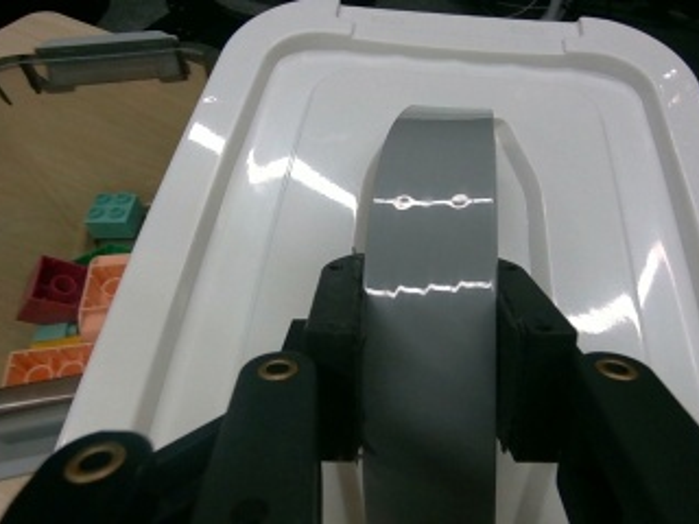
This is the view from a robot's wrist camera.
Looking through the camera, the surface at [612, 123] is about 170 millimetres away.
From the viewpoint of this photo, the surface at [221, 25] is 1476 millimetres away.
Of the surface at [656, 308] and the surface at [527, 385], the more distant from the viewpoint is the surface at [656, 308].
The photo places the surface at [243, 197] at a depth of 158 millimetres.
Judging by eye, the surface at [464, 472] is 78 millimetres from the camera.
The surface at [243, 197] and the surface at [121, 105] are 238 millimetres apart.
Seen from the camera, the surface at [121, 105] lies at a depth of 340 millimetres.
